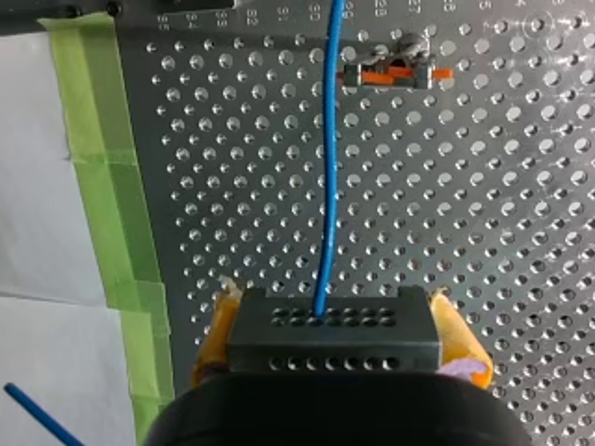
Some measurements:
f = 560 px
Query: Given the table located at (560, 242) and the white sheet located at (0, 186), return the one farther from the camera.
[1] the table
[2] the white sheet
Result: 2
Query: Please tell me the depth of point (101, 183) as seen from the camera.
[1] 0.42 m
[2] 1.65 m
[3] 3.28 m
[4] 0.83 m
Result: 1
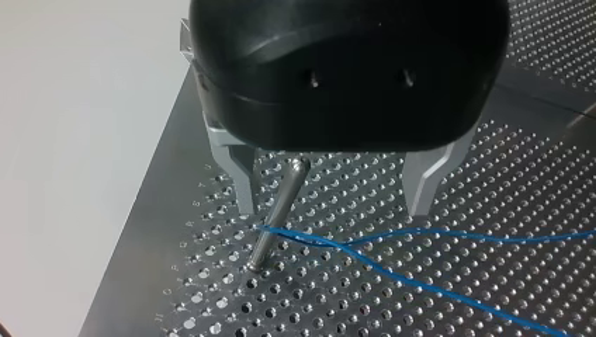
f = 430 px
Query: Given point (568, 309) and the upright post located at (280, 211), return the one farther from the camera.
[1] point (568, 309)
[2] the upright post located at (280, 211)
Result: 1
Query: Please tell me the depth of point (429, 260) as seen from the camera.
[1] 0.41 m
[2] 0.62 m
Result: 1
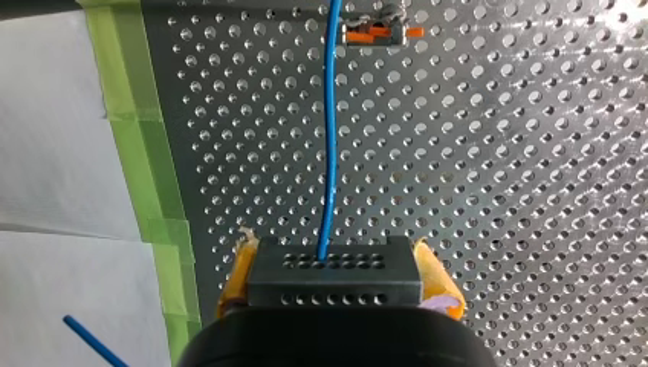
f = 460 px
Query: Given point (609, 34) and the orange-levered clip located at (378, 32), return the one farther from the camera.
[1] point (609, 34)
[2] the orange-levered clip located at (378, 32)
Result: 1
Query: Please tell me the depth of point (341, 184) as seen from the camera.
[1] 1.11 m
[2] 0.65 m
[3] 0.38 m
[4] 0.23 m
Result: 3
